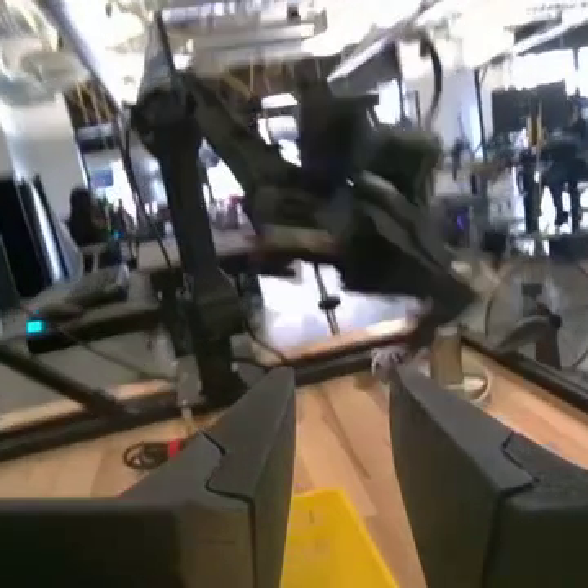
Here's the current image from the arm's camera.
Quick one: in the hand's frame, is the yellow basket at (330, 561) up or down from the tool line, and how far?
A) up: 0.272 metres
B) down: 0.272 metres
B)
Quick one: depth of the yellow basket at (330, 561)?
A) 0.400 metres
B) 0.771 metres
A)
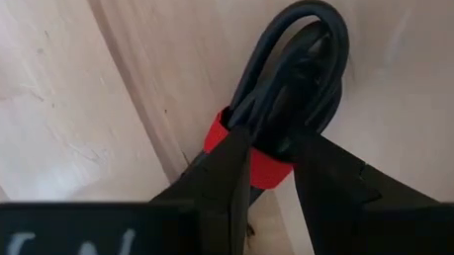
Quick one: in the hand's frame, is the red strap at (271, 170) up or down from the tool line, and how far, in m?
down: 0.015 metres
Quick one: depth of the red strap at (271, 170)?
A) 0.055 metres
B) 0.119 metres
B)
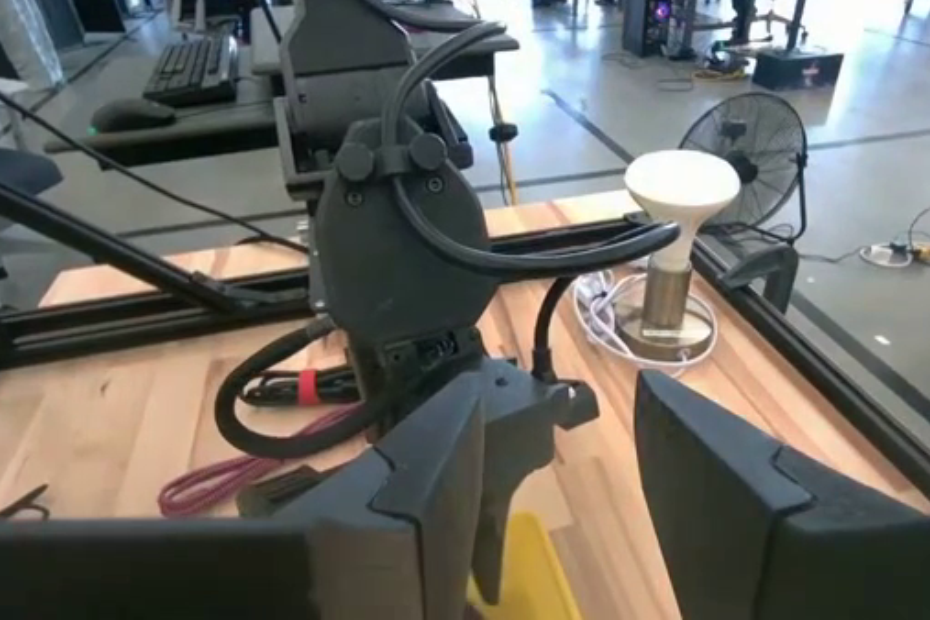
Quick one: in the hand's frame, is the yellow tray at (534, 586) up or down from the tool line, and how far?
A) down: 0.227 metres
B) up: 0.227 metres
A)
Quick one: depth of the red strap at (310, 398)?
A) 0.504 metres
B) 0.143 metres
C) 0.076 metres
D) 0.268 metres
A)
